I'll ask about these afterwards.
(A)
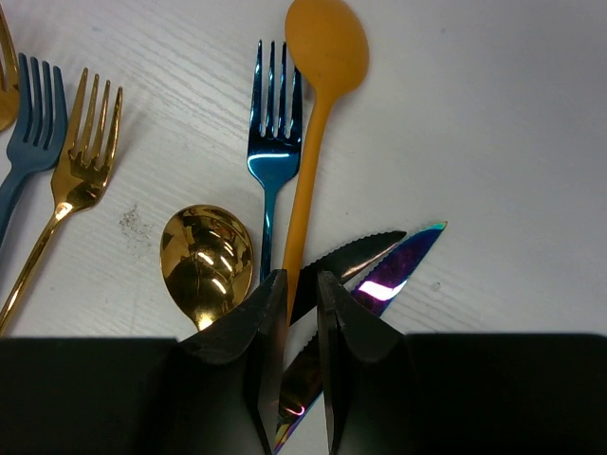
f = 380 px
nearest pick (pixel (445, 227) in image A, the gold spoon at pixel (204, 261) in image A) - The gold spoon at pixel (204, 261) in image A.
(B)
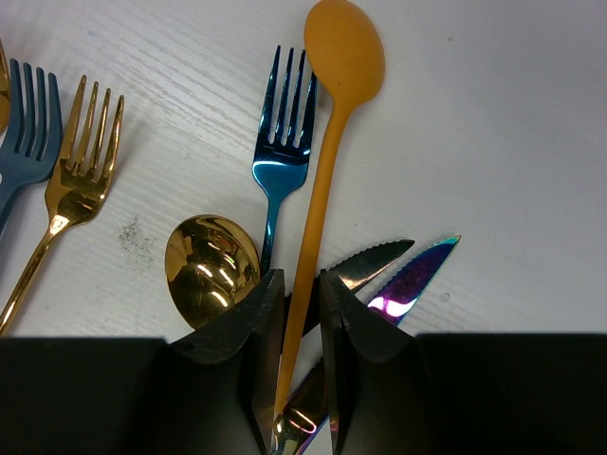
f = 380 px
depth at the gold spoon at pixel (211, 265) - 0.140 meters.
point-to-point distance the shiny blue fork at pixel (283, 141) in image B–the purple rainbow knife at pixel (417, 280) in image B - 0.085 meters.
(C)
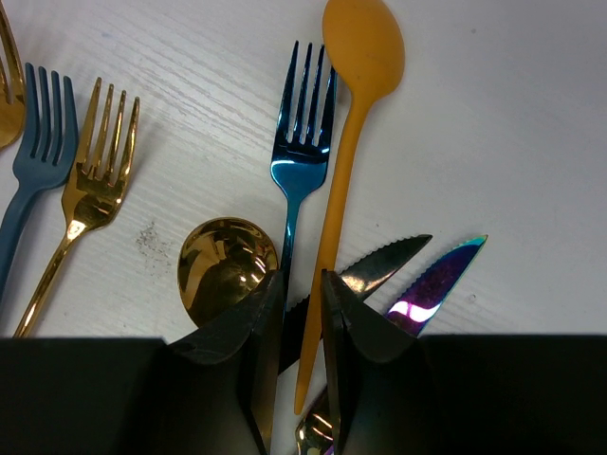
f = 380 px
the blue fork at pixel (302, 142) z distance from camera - 0.156 meters.
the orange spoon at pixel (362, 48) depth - 0.145 meters.
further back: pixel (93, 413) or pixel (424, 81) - Pixel (424, 81).
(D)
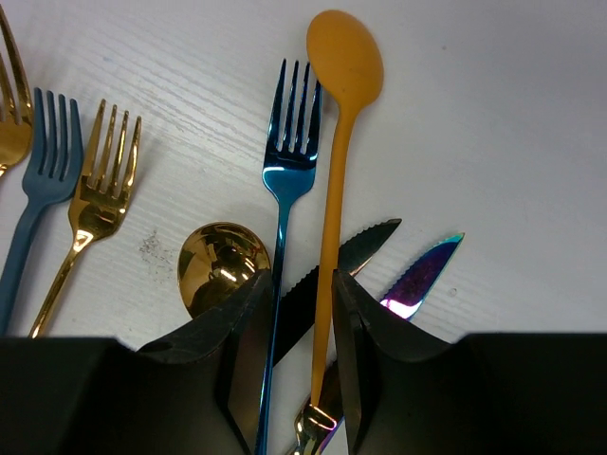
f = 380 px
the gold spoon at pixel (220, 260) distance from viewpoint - 0.149 meters.
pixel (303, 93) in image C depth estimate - 0.154 meters.
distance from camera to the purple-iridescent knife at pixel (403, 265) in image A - 0.168 meters.
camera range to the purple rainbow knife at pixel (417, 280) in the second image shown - 0.165 meters.
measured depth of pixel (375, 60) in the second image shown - 0.153 meters.
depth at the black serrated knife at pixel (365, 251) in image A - 0.168 meters.
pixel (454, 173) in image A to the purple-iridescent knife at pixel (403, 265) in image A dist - 0.048 meters.
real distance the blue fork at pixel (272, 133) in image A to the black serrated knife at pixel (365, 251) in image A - 0.067 meters.
